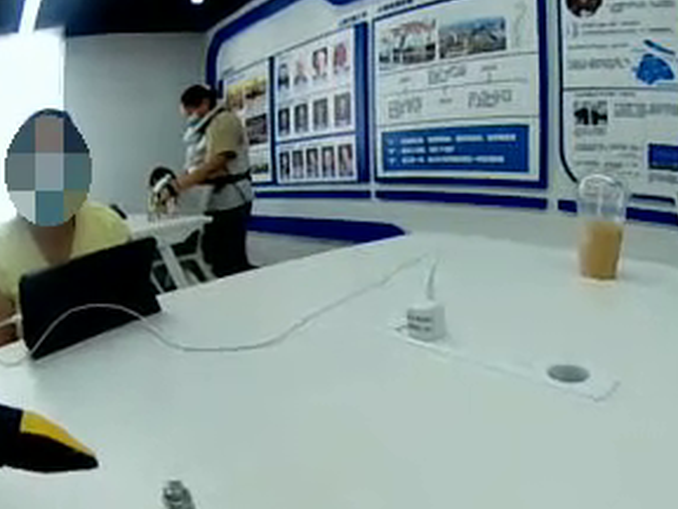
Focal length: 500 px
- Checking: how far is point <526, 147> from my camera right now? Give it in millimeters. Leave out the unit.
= 2255
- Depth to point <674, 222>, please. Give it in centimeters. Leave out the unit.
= 173.2
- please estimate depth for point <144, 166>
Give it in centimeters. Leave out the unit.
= 460.4
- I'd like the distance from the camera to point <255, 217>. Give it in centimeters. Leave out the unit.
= 443.6
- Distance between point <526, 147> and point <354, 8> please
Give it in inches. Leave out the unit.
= 62.7
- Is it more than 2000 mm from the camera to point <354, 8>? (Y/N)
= Y.
